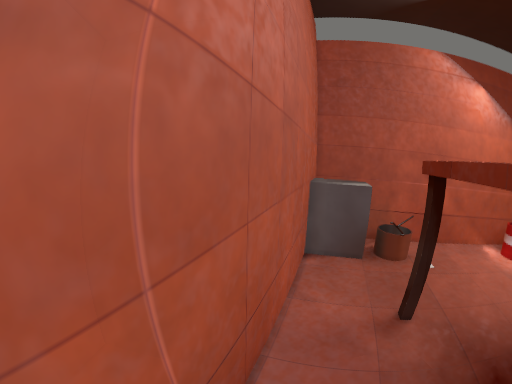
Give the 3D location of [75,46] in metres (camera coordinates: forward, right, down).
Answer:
(0.105, -0.138, -0.111)

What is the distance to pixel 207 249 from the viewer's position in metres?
0.330

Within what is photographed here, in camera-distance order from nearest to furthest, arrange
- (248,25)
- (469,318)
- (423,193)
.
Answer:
(248,25) → (469,318) → (423,193)

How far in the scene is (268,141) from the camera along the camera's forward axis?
22.91 inches

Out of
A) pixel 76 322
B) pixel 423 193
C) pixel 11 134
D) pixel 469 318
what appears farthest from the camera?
pixel 423 193

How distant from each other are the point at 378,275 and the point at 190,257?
4.804 feet

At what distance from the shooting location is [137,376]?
17.4 cm

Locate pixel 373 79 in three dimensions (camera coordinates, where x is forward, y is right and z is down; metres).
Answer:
(1.802, 1.159, -1.109)

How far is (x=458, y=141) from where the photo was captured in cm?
156.3

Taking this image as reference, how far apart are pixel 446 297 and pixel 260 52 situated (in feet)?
5.179

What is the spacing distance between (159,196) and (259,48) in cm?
43.7

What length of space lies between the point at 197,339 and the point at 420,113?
2.419 meters

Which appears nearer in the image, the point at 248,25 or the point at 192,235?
the point at 192,235

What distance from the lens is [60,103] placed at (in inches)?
4.25

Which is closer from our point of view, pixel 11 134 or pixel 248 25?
pixel 11 134

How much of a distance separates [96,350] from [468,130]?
281.2 centimetres

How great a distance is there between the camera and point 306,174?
141.5 cm

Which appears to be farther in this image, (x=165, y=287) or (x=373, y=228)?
(x=373, y=228)

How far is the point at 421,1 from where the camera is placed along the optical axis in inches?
45.99

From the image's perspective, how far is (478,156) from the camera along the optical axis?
4.867 feet

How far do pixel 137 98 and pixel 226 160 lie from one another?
0.202 meters

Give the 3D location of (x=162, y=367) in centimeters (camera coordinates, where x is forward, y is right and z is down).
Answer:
(21.8, -12.6, 23.7)

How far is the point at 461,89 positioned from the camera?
1.449 meters
